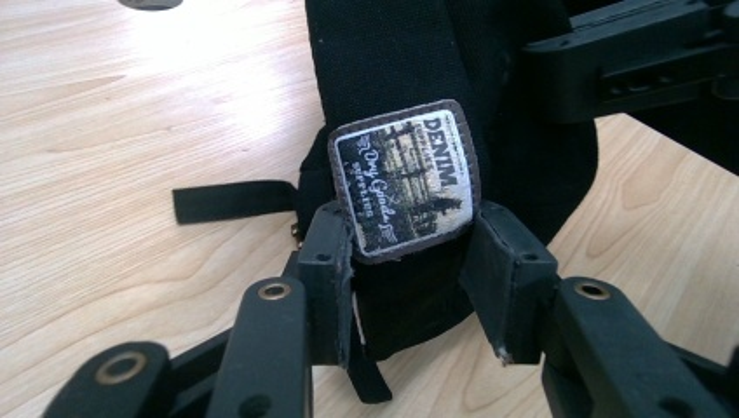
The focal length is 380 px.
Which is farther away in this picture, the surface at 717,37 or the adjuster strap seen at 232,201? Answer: the adjuster strap seen at 232,201
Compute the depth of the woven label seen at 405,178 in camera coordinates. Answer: about 76 millimetres
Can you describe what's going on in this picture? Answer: A dark two-fingered gripper is reaching toward a black fabric item that has straps and a sewn-on patch. The item rests on a pale wood-grain surface, with light reflecting off it near the top left. Another dark mechanical part is visible at the upper right.
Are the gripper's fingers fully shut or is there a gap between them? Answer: There is a gap between the fingers, so they are not fully shut.
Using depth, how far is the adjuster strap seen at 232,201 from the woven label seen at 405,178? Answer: about 138 millimetres
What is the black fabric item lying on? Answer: It is lying on a light wood-grain surface.
